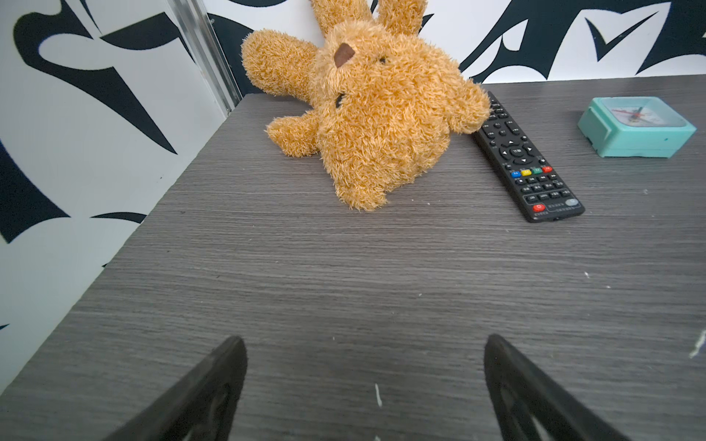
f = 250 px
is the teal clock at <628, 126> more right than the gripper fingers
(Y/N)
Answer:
Y
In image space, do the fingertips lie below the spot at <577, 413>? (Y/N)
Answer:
N.
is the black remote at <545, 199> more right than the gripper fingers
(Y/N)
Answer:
Y
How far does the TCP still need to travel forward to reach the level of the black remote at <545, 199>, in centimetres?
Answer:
Roughly 12.4 cm.
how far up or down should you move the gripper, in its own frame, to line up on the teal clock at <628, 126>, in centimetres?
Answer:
It's 5.1 cm up in the gripper's frame.
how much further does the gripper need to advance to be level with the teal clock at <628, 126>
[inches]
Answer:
Around 6.7 in to go.
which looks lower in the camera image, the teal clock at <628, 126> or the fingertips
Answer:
In the camera image, the fingertips appear lower than the teal clock at <628, 126>.
